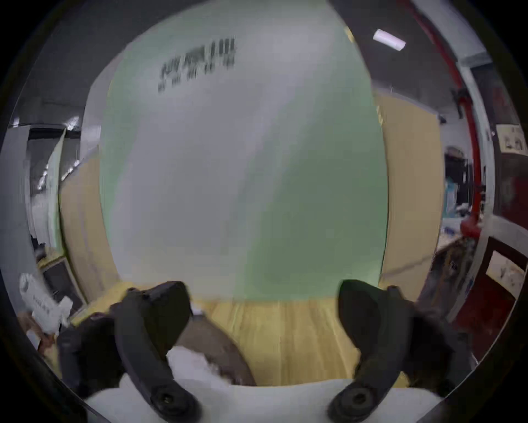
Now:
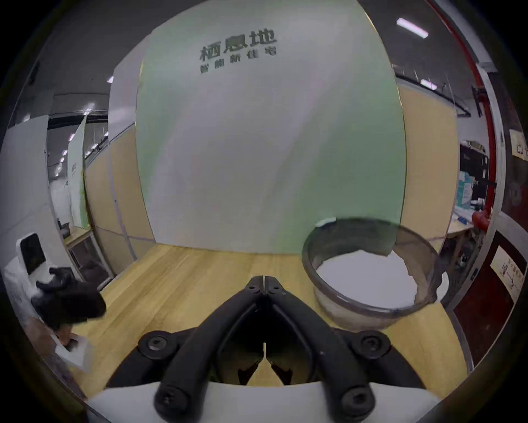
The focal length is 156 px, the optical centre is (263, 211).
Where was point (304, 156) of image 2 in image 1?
[264, 187]
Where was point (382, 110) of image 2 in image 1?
[357, 129]
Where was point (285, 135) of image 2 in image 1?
[243, 163]
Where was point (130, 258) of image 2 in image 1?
[99, 289]
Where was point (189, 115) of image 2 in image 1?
[146, 140]
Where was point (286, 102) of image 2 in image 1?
[245, 124]
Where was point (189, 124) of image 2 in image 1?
[145, 149]
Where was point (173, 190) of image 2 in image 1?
[130, 222]
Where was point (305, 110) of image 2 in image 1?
[266, 133]
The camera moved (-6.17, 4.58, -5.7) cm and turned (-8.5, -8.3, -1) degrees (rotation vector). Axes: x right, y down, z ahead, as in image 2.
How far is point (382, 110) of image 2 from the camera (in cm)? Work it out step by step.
In image 1: (357, 129)
Lens distortion: too large to triangulate
Depth ~ 33.0 cm
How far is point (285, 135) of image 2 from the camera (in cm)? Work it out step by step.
In image 1: (243, 163)
Lens distortion: too large to triangulate
Depth ~ 43.8 cm
